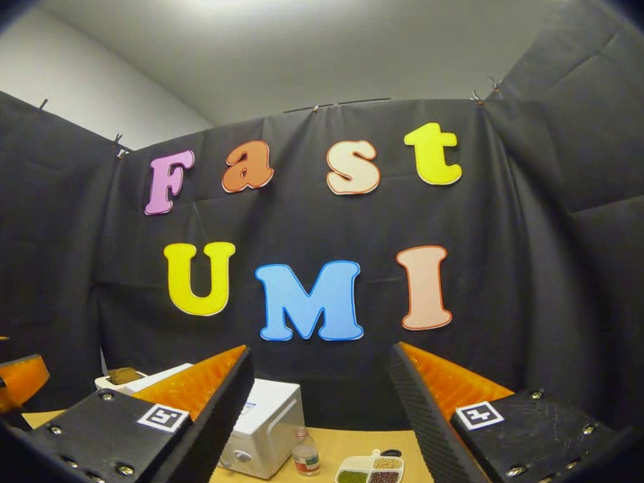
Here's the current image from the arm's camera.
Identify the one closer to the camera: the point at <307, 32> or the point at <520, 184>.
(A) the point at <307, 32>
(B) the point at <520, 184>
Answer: B
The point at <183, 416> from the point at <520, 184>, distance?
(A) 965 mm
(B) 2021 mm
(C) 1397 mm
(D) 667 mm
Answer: A
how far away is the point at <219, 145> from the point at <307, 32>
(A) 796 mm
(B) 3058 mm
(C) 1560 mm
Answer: C
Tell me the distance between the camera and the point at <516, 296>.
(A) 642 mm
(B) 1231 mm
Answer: A
